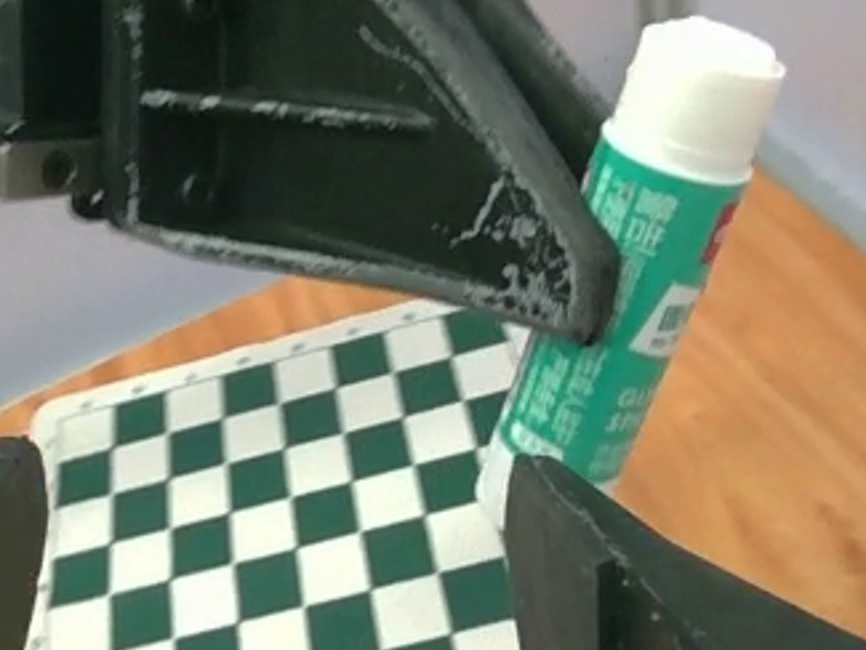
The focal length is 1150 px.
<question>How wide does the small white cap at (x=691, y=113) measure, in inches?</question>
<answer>Roughly 0.7 inches</answer>
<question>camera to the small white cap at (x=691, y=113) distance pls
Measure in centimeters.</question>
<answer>Roughly 13.5 centimeters</answer>
